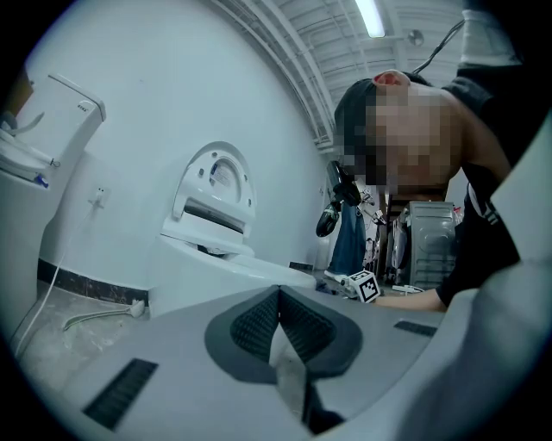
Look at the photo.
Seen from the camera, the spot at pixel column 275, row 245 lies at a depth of 126.7 centimeters.
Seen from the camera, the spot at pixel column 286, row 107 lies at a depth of 136.8 centimeters.
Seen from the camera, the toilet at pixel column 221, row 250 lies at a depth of 48.2 centimeters.
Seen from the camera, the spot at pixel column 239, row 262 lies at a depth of 52.9 centimeters.
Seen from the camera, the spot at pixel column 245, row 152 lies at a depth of 90.0 centimeters.
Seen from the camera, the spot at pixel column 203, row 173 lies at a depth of 49.2 centimeters.
